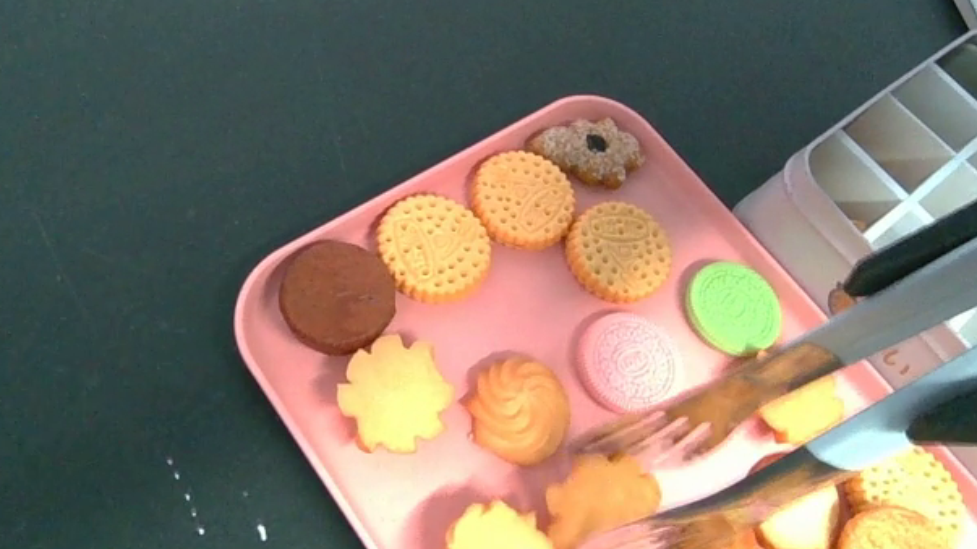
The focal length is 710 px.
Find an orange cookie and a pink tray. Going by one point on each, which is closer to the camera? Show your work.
Orange cookie: pixel (618, 250), depth ≈ 30.8 cm
Pink tray: pixel (397, 493), depth ≈ 25.4 cm
Compare the depths: 25.4 < 30.8
Answer: pink tray
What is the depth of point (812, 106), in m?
0.389
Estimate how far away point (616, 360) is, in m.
0.289
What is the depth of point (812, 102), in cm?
39.0
